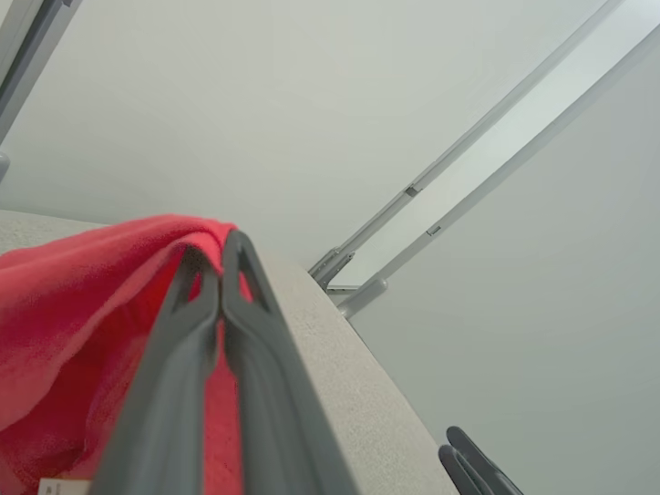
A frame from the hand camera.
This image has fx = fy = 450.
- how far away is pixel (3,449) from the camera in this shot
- around 196 mm
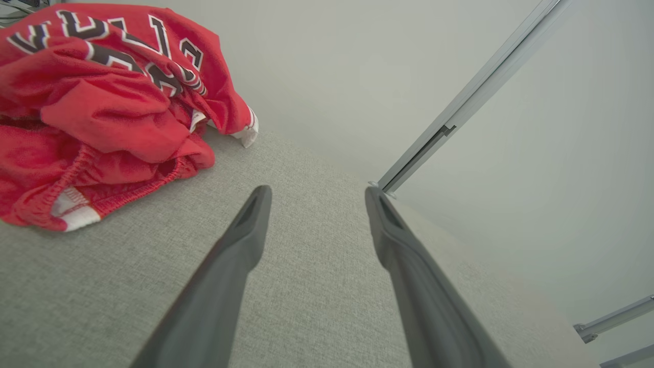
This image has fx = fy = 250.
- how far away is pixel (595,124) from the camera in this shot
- around 615 mm
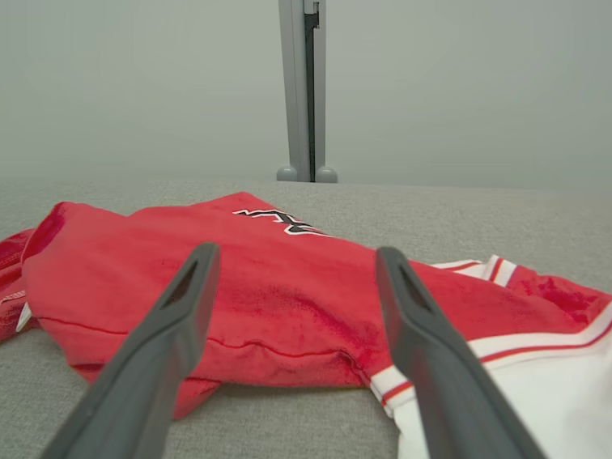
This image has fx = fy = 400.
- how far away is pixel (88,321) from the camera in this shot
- around 194 mm
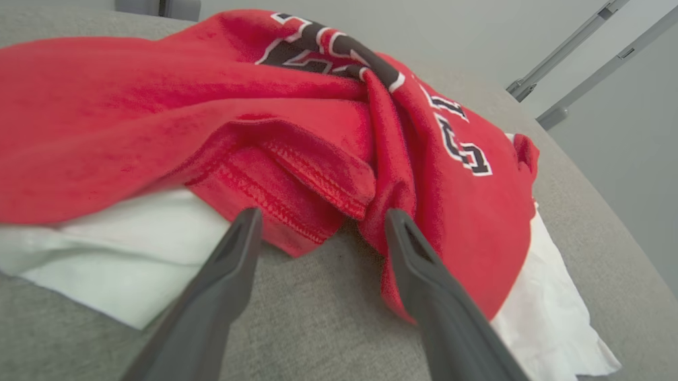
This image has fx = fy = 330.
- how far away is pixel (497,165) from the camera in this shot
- around 182 mm
